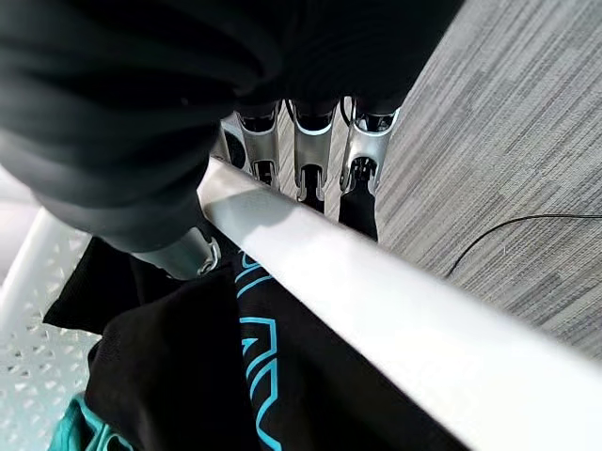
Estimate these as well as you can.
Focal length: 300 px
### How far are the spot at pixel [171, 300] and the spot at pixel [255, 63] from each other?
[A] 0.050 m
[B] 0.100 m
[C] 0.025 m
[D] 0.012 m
B

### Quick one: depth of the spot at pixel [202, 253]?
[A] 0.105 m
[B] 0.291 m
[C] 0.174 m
A

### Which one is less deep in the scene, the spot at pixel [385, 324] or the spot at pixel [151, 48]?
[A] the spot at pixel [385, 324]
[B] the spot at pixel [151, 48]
B

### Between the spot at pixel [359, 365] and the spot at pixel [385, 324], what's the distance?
0.020 m.

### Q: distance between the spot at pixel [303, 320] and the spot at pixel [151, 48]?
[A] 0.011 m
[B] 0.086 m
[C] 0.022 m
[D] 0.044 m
B

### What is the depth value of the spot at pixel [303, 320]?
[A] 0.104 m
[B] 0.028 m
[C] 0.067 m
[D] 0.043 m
A

